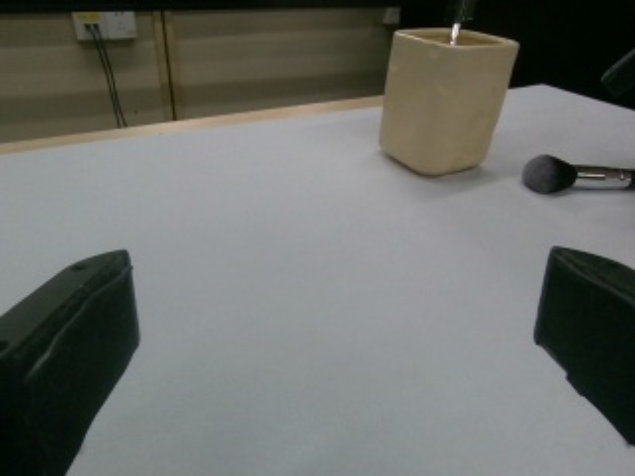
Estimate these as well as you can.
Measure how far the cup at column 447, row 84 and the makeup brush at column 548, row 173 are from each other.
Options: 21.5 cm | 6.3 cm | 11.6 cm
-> 11.6 cm
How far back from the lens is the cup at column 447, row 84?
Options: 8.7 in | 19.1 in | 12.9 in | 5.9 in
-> 12.9 in
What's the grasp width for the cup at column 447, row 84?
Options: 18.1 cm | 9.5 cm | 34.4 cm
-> 9.5 cm
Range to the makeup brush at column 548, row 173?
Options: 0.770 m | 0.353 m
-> 0.353 m
